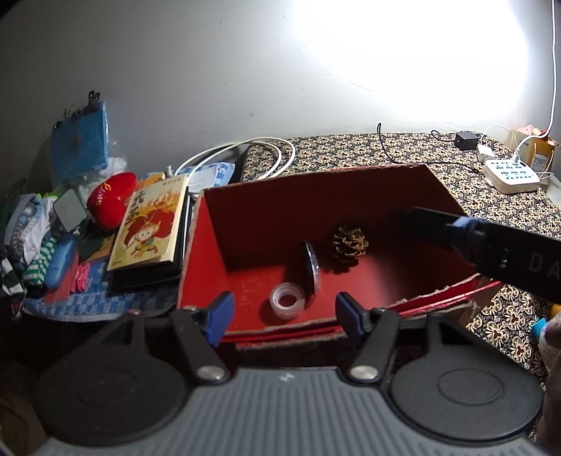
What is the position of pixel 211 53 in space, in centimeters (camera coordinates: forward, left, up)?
(47.2, 17.6, 41.1)

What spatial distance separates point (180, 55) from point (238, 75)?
0.154 metres

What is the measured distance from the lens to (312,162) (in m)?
0.541

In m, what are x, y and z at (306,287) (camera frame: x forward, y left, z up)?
(0.328, -0.023, -0.069)

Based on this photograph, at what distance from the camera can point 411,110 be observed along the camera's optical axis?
1.908 ft

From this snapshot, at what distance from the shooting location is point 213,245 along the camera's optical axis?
1.017ft

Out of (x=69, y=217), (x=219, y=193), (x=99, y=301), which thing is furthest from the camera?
(x=69, y=217)

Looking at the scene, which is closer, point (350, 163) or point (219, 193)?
point (219, 193)

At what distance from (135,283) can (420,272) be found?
426 millimetres

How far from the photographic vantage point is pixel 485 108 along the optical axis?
0.548 metres

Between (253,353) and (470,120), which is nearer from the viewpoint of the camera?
(253,353)

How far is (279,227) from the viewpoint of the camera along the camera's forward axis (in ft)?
1.109

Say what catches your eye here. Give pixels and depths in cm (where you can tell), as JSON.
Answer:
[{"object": "pine cone", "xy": [350, 244], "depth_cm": 32.3}, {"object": "round disc", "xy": [311, 268], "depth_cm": 31.0}, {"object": "clear tape roll", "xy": [285, 300]}, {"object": "picture book", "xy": [149, 225], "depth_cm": 40.7}, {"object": "red cushion", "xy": [110, 196], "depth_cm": 46.3}, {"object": "red box", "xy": [224, 246], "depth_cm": 34.3}]

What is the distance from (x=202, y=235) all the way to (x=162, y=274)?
15.1cm

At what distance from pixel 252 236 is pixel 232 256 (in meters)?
0.044

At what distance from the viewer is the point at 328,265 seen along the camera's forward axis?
0.349m

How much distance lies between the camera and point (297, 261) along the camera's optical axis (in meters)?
0.358

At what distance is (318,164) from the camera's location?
0.534m
